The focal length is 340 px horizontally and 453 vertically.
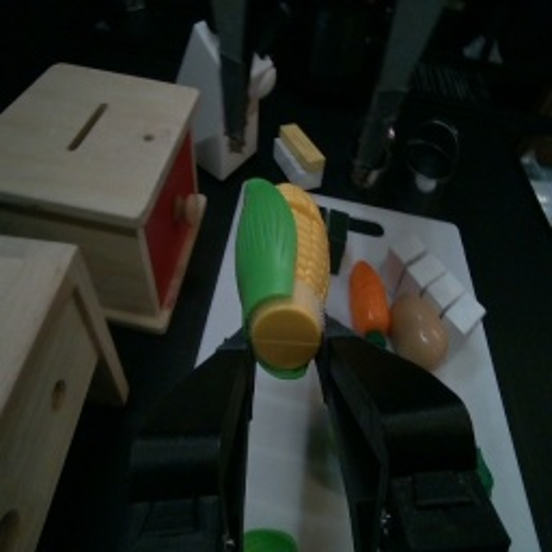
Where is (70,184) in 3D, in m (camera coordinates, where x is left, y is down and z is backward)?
(0.143, -0.049, -0.231)

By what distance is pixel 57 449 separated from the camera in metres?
0.177

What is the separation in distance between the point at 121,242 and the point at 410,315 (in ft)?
0.750

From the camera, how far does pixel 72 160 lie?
24.4 centimetres

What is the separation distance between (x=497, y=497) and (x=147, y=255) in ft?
0.946

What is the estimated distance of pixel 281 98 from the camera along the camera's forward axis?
509 mm

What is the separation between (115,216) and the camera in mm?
221

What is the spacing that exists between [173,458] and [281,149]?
0.374 metres

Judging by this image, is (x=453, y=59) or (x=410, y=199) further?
(x=453, y=59)

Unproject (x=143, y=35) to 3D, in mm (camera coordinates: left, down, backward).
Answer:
(237, -323, -594)

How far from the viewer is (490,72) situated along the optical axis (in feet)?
1.770

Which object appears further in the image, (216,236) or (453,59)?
(453,59)

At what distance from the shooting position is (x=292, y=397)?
0.882 ft

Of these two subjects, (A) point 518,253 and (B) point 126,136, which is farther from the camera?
(A) point 518,253

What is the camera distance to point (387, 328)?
0.286 metres

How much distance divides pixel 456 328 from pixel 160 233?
248 millimetres

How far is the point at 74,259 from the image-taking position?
175mm
